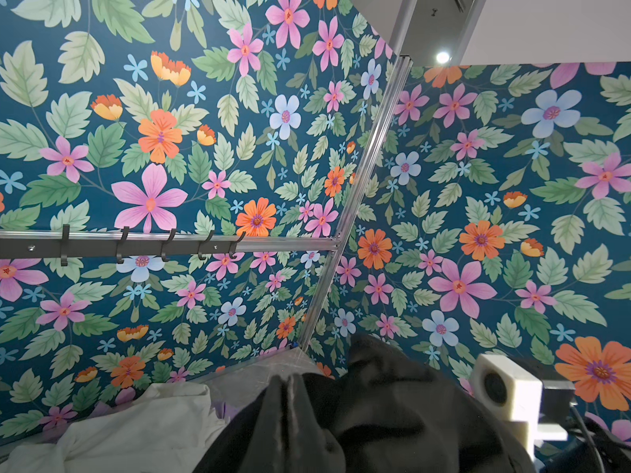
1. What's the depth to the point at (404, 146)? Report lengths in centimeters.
78.8 cm
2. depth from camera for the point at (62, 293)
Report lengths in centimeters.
42.8 cm
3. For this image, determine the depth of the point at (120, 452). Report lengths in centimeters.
42.7 cm
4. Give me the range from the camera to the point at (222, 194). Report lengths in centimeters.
56.4 cm
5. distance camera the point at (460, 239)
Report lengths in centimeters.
69.2 cm
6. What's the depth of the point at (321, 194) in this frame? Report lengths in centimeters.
78.2 cm
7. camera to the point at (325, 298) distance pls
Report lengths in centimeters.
98.3 cm
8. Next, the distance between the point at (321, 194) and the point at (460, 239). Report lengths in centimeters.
37.5 cm
